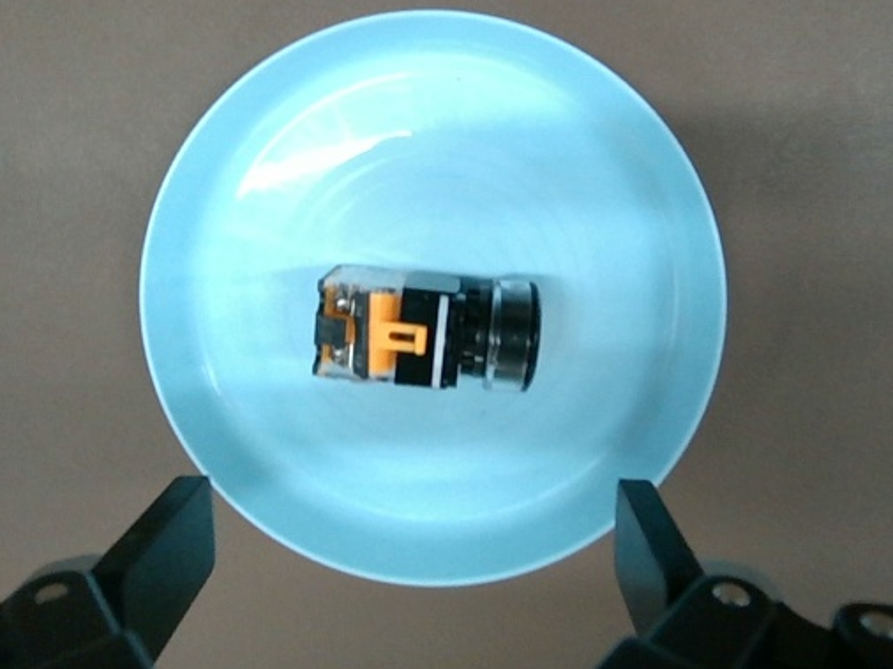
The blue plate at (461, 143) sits 11.4 cm from the gripper's fingertips.
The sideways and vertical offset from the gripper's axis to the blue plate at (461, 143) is 1.2 cm right and 9.4 cm up.
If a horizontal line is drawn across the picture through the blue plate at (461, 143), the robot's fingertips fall below it.
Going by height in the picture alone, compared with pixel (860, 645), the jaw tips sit higher.
